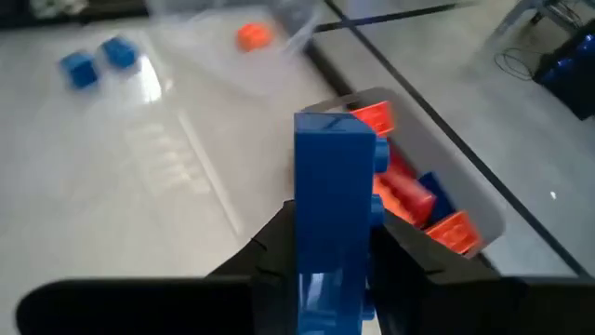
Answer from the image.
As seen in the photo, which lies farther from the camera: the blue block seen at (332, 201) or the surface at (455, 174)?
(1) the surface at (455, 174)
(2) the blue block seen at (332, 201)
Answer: (1) the surface at (455, 174)
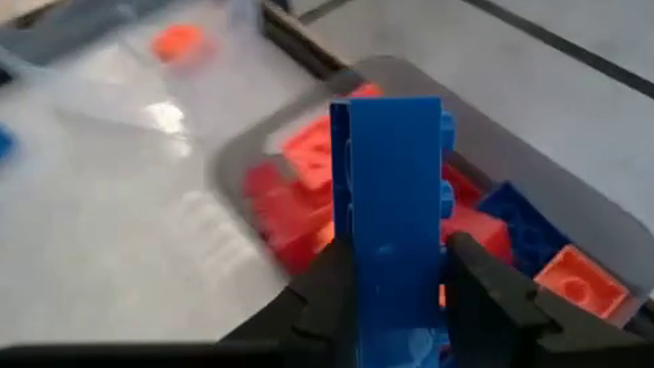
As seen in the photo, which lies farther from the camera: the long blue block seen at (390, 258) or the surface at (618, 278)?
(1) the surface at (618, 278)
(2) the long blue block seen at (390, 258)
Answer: (1) the surface at (618, 278)
